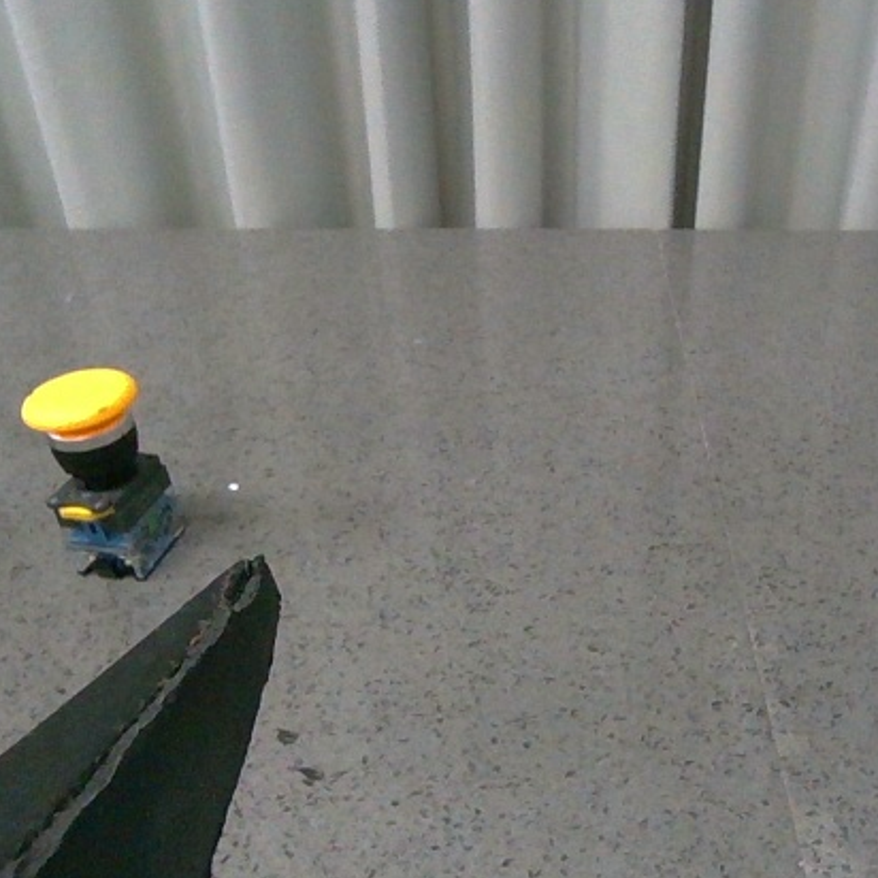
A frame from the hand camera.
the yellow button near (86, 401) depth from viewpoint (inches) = 11.9
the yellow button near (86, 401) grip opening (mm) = 38
